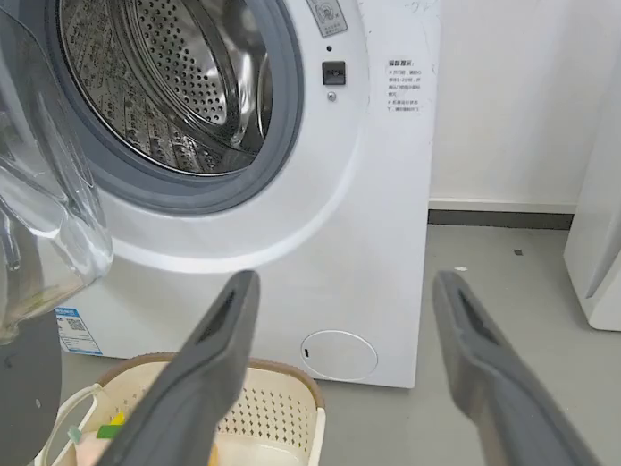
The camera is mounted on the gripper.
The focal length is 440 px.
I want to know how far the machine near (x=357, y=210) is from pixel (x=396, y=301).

around 13.8 cm

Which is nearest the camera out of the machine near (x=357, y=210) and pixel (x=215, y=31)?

the machine near (x=357, y=210)

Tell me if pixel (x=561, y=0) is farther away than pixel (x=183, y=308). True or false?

true

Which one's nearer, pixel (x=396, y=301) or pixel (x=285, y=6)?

pixel (x=285, y=6)

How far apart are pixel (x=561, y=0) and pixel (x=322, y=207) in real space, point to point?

around 60.7 cm

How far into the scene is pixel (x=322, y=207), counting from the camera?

around 51.3 cm

